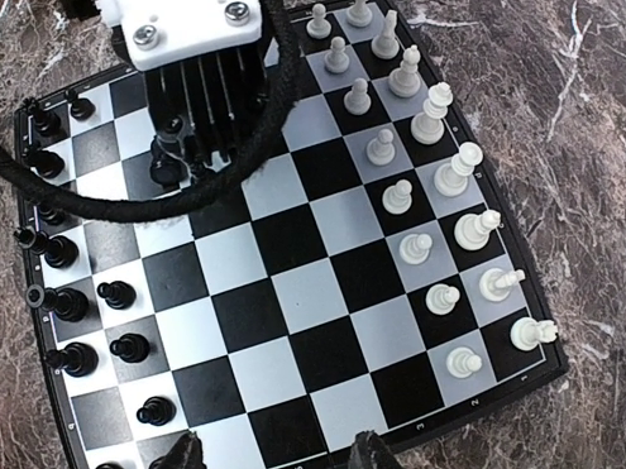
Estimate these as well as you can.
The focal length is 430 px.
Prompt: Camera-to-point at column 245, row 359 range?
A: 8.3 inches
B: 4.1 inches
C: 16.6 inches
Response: A

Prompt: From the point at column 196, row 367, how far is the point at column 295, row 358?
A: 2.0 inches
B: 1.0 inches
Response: A

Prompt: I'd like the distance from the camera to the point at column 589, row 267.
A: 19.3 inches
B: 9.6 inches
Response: B

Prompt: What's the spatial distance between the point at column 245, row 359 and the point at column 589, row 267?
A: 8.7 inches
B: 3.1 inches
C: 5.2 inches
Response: A

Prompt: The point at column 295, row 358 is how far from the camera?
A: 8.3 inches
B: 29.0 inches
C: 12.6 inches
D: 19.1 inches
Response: A

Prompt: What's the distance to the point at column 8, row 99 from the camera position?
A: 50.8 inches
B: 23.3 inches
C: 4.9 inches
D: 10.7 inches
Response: D

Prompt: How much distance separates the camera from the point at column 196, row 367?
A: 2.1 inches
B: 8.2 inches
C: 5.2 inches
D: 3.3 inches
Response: B

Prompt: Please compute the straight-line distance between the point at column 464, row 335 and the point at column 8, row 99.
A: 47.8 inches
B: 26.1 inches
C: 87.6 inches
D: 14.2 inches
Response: D

